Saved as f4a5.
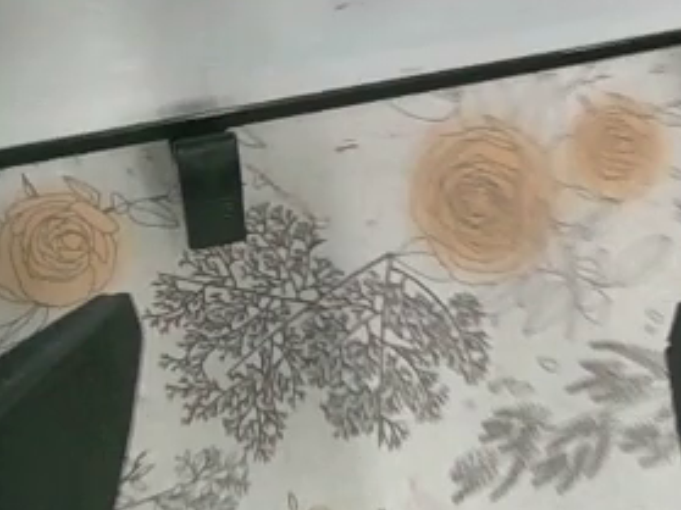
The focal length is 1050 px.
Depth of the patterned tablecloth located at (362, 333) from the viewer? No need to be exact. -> 10 inches
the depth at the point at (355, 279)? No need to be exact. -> 10 inches
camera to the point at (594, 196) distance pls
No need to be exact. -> 11 inches
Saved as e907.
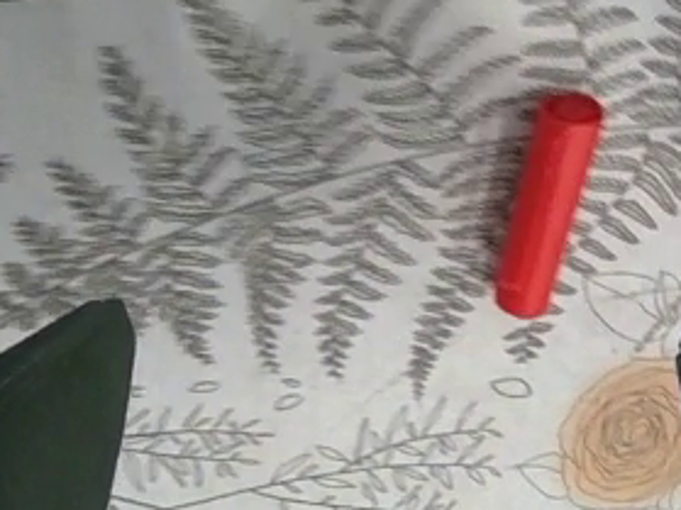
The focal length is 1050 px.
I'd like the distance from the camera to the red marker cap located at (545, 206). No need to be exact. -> 7 inches
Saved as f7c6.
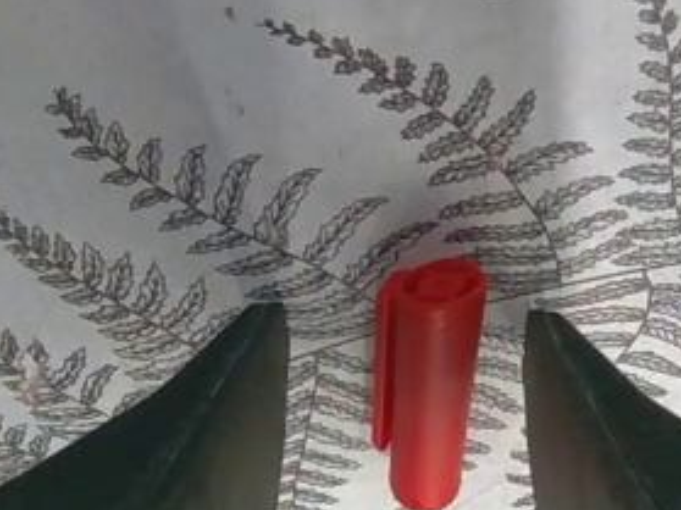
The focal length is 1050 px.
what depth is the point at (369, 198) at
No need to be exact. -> 6 inches
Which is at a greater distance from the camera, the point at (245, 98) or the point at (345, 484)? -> The point at (345, 484)
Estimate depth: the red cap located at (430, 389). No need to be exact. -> 6 inches
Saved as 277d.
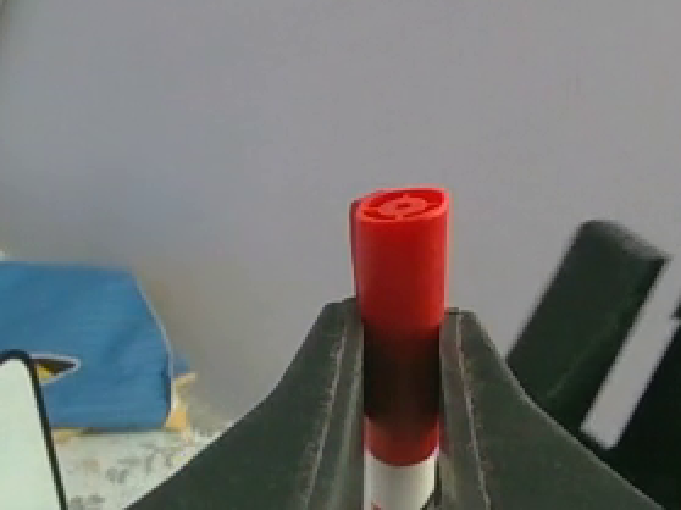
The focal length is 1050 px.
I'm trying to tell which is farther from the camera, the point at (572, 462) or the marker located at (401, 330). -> The marker located at (401, 330)
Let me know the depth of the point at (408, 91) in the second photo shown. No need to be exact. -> 7 inches
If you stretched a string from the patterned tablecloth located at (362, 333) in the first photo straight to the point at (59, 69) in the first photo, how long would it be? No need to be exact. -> 4 inches
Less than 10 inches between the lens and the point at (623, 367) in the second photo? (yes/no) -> Yes
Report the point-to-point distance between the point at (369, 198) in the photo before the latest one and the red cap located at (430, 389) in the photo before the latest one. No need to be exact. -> 1 inch
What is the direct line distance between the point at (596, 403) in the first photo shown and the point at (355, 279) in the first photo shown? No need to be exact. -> 3 inches
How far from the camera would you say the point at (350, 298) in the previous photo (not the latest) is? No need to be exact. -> 6 inches
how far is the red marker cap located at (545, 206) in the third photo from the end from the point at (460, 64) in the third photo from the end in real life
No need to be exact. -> 1 inch
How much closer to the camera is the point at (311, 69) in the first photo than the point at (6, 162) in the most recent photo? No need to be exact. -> 34 inches
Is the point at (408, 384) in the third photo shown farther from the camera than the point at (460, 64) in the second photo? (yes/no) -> No
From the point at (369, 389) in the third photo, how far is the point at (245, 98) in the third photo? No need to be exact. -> 2 inches
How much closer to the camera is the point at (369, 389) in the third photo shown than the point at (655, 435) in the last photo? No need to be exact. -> 4 inches
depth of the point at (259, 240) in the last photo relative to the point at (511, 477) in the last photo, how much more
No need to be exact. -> 35 inches
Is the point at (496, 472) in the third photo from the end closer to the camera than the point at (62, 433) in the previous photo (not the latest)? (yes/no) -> No
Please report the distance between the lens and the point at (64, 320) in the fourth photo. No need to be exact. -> 37 inches
